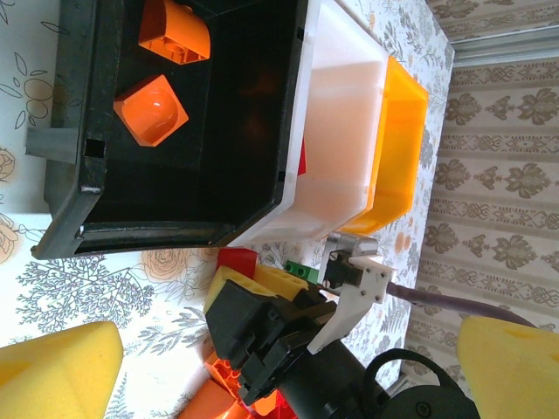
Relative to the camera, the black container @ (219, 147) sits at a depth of 24.2 cm.
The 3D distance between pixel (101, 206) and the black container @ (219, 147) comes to 8.6 cm.
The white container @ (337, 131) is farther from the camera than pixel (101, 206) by 11.4 cm.
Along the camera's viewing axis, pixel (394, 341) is 67.7 cm out.
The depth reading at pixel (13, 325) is 18.4 cm.
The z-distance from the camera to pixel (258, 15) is 22.1 cm.
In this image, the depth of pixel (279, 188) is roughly 21.2 cm.
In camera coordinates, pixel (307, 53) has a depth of 21.5 cm.
